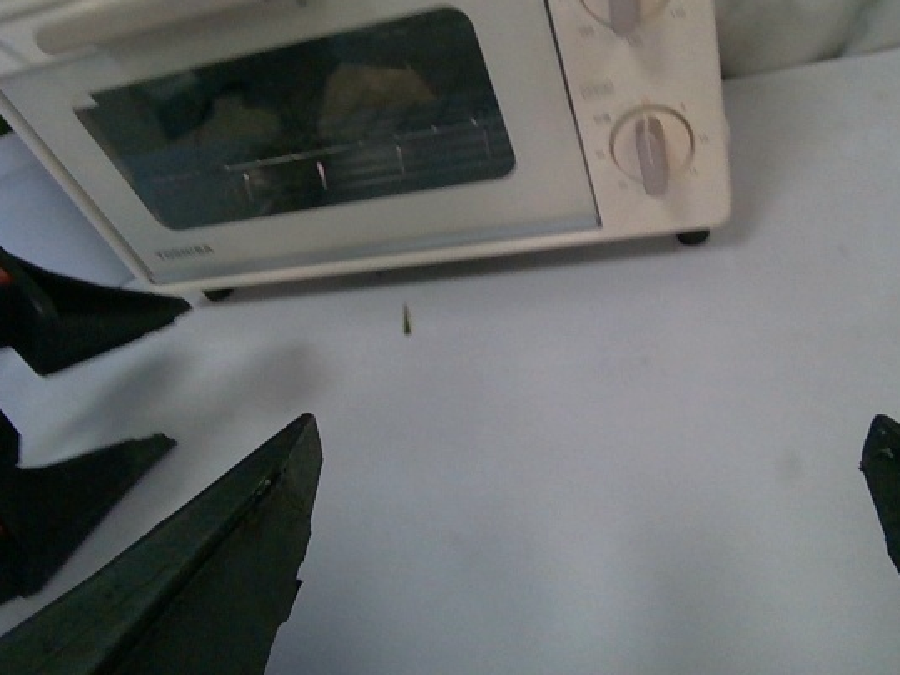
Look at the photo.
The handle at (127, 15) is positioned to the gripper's left.
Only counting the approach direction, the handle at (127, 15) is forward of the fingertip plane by 0.22 metres.
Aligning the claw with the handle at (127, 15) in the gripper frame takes 0.17 metres to the left and 0.03 metres up.
